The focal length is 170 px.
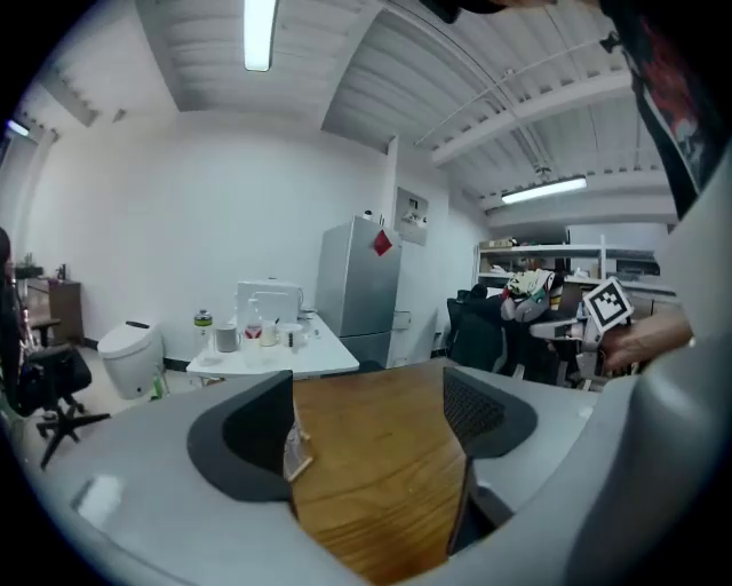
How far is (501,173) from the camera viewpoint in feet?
6.41

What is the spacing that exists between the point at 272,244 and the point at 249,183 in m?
0.62

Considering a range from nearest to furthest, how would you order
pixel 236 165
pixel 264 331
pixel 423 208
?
1. pixel 264 331
2. pixel 236 165
3. pixel 423 208

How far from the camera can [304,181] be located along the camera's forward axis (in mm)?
1464

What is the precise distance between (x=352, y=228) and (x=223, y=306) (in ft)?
4.26

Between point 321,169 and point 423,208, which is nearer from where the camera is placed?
point 321,169

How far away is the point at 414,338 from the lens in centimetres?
206.5

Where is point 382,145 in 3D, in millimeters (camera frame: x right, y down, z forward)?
(200, -1872, 1847)

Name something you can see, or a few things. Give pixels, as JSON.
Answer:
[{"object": "card holder", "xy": [299, 448]}]

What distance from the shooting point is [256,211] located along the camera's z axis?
4.301ft

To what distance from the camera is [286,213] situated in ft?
4.70

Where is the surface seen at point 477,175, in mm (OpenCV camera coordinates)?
(1751, -1825, 2170)

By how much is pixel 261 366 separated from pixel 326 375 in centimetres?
24.2

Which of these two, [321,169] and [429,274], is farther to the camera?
[429,274]

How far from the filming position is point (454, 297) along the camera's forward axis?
8.278 ft

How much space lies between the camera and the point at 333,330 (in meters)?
1.24

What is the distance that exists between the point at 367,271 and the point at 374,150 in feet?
5.38

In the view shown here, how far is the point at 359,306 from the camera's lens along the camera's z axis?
4.056 ft
